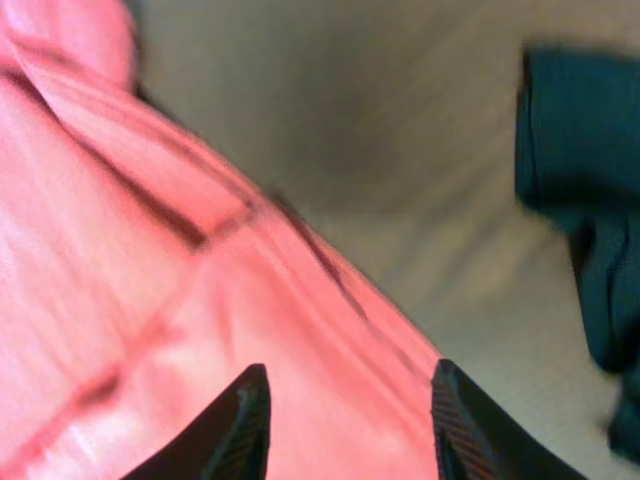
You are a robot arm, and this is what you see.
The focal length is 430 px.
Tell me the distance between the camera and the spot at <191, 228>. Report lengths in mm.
210

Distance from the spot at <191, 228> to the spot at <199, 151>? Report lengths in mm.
37

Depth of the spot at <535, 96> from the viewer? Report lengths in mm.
193

